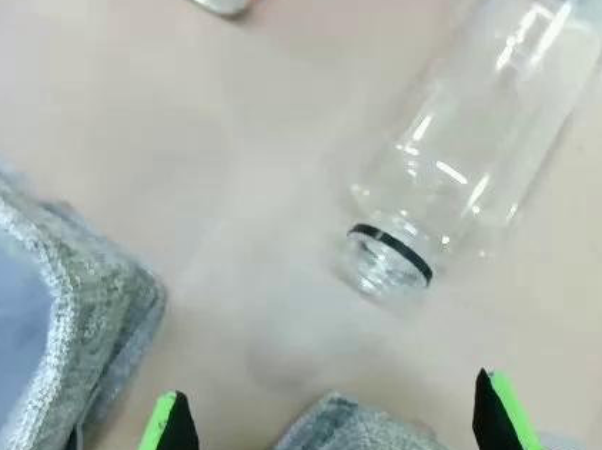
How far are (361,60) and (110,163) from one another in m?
0.14

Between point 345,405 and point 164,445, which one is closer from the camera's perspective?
point 164,445

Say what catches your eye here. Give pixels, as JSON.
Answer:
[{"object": "clear plastic bottle", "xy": [484, 121]}]

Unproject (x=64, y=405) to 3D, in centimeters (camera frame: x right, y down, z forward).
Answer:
(-7.8, 5.8, 15.2)

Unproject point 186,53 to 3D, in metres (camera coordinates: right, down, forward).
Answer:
(-0.062, -0.094, 0.270)

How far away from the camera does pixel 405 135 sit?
0.893ft

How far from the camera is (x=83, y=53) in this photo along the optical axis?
10.43 inches

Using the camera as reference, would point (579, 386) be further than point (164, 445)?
Yes

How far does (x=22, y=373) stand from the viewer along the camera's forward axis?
0.748ft

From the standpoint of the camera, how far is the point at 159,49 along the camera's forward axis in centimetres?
26.9

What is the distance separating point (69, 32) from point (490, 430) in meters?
0.29

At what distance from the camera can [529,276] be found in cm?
26.5

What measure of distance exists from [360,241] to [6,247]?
0.18 meters

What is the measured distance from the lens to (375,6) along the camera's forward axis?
286 mm

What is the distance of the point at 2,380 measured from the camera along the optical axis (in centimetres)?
22.6

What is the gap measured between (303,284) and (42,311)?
13.2 centimetres

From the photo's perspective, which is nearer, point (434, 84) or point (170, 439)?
point (170, 439)

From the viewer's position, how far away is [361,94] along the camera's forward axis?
0.28 m
